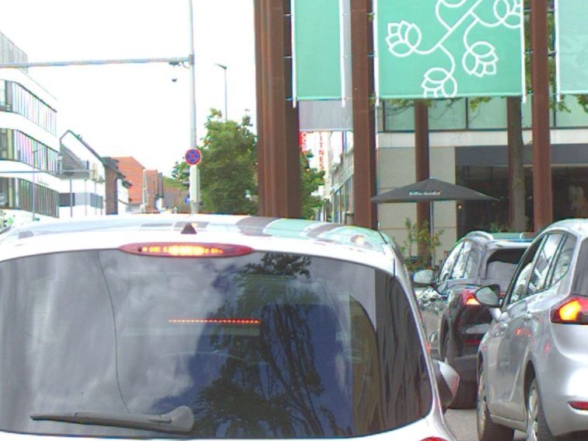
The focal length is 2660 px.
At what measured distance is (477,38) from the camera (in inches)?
2561

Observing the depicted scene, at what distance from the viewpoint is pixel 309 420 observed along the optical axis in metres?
6.72

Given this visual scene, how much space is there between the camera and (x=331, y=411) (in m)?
6.67

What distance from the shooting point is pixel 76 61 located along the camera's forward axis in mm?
65196

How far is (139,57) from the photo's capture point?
214ft

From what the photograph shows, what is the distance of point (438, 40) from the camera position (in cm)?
6498

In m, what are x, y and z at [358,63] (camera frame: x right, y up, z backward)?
(1.58, 3.79, -64.91)

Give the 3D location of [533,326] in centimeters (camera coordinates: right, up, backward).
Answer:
(170, -75, -1892)

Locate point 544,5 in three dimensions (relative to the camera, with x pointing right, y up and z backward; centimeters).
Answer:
(608, 520, -6508)

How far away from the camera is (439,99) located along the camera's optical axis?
70.6 m

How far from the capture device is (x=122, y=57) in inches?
2569

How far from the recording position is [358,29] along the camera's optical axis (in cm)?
6498
